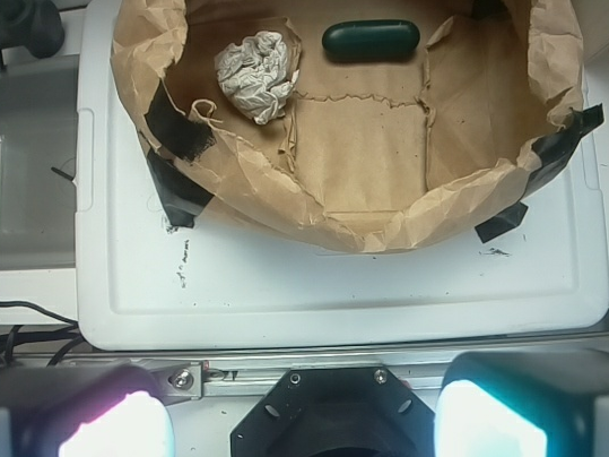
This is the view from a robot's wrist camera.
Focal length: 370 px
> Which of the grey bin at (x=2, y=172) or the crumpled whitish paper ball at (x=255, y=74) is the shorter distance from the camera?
the crumpled whitish paper ball
